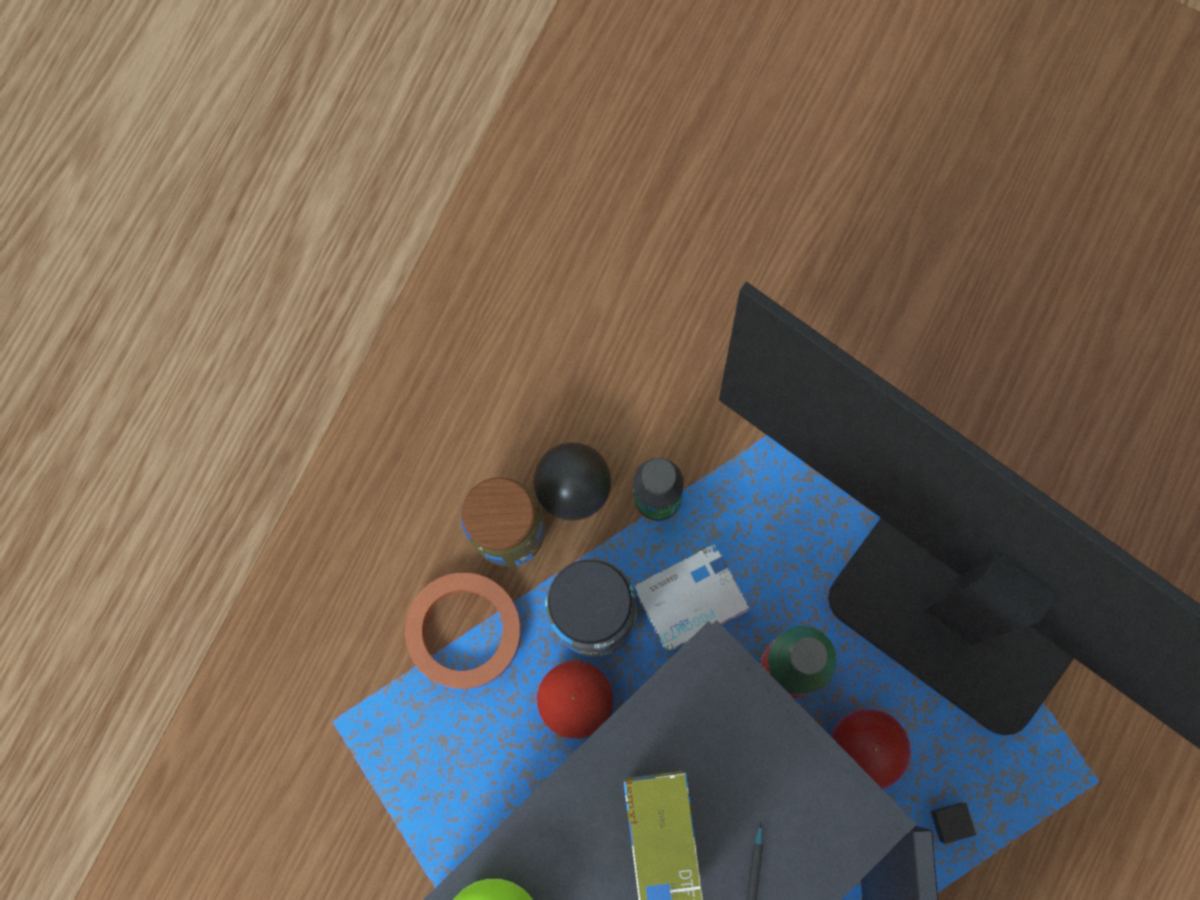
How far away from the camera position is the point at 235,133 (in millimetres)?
2381

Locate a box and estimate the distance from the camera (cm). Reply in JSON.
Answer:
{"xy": [663, 837], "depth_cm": 104.0}

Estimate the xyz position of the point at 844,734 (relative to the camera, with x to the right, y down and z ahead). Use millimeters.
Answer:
(220, 256, 1491)

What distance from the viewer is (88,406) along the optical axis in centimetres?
231.4

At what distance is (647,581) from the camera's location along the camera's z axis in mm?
1549

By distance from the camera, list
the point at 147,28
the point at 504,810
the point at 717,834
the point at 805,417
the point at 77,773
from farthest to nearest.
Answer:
the point at 147,28
the point at 77,773
the point at 504,810
the point at 805,417
the point at 717,834

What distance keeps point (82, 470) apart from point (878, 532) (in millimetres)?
1221

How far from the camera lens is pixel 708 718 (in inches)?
47.79

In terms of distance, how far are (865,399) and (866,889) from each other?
53.0cm

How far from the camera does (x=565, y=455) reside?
5.033ft

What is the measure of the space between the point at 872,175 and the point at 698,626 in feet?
1.584

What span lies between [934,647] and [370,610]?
533 millimetres

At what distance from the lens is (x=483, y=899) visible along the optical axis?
1.140 metres

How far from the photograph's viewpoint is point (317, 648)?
1576mm

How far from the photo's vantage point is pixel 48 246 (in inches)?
92.85

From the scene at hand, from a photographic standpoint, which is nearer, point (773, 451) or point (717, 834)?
point (717, 834)

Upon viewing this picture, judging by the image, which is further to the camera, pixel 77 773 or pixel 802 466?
pixel 77 773

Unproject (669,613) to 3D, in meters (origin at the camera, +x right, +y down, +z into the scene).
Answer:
(0.065, 0.152, 1.543)
